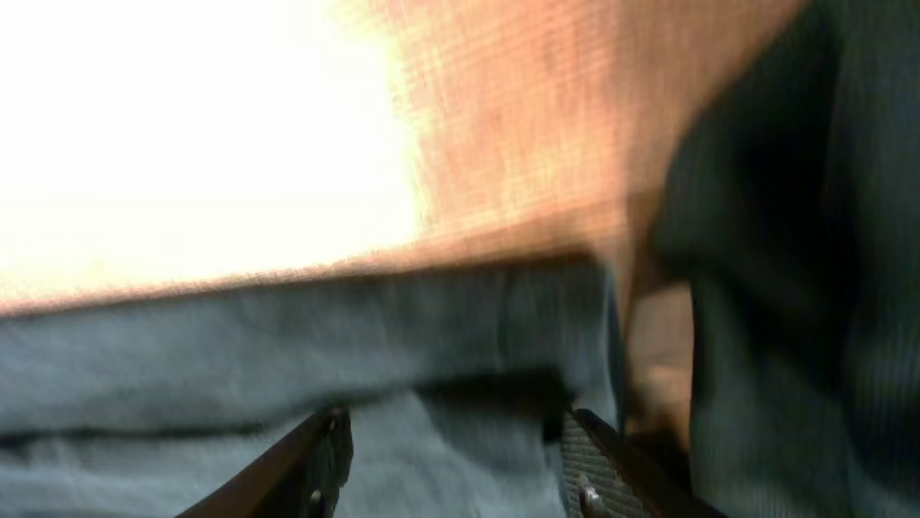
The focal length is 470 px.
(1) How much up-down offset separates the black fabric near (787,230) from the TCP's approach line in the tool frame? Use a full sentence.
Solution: The vertical component of the black fabric near (787,230)'s offset from the gripper axis, in the wrist image, is 0.044 metres up.
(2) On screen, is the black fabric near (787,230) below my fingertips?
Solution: No.
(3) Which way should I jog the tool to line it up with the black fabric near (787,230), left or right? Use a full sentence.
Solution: The black fabric near (787,230) lies to the gripper's right.
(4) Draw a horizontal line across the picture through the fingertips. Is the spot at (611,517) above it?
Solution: No.
